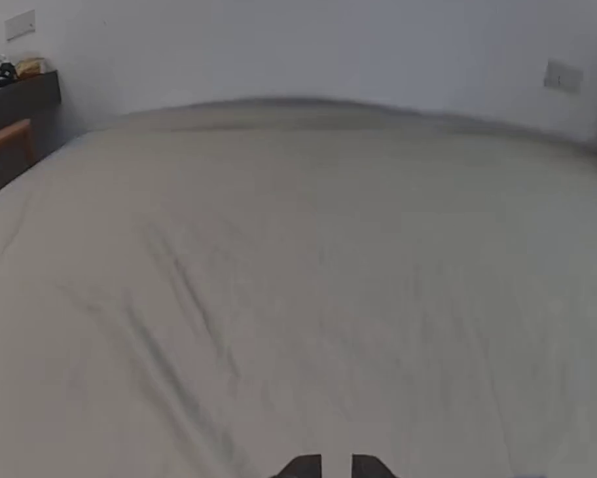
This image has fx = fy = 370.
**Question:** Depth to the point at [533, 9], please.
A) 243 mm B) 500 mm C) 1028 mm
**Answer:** C)

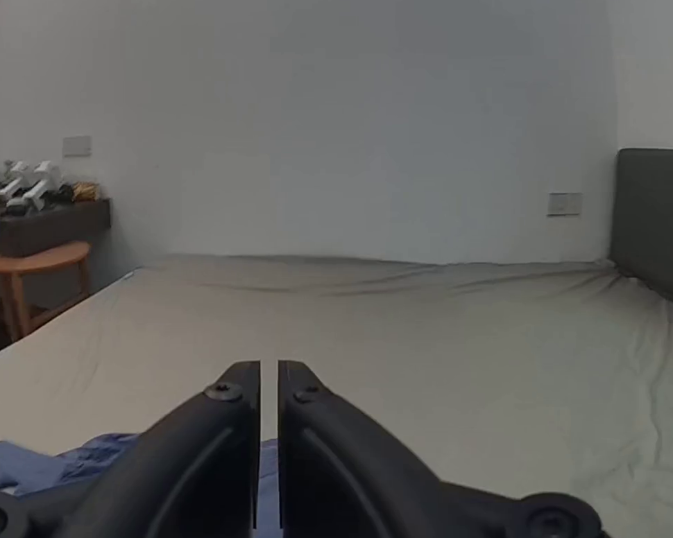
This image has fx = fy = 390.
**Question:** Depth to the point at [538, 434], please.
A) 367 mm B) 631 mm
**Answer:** B)

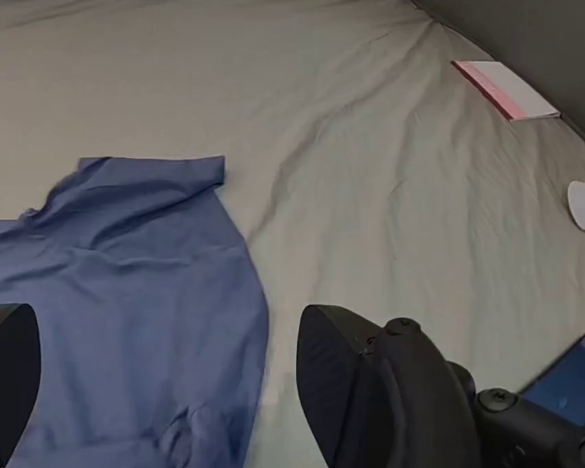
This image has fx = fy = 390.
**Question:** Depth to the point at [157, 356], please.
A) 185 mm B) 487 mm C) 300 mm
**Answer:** C)

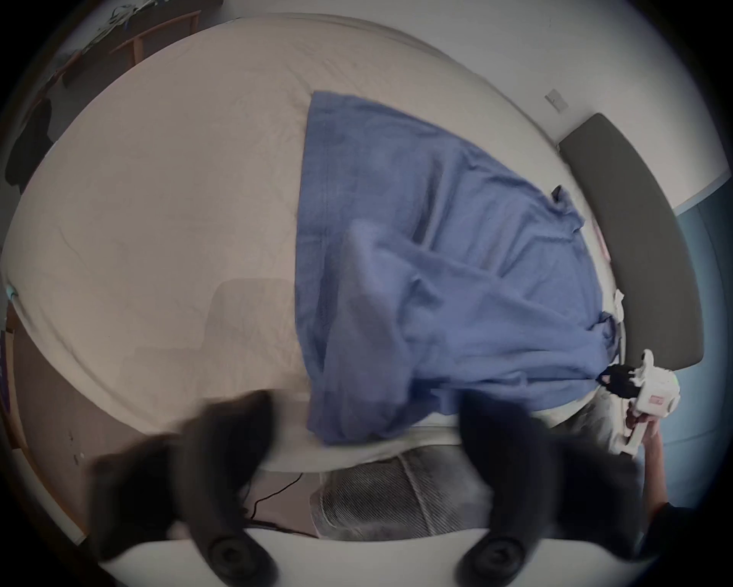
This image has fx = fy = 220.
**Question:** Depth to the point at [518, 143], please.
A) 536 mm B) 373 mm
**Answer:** B)

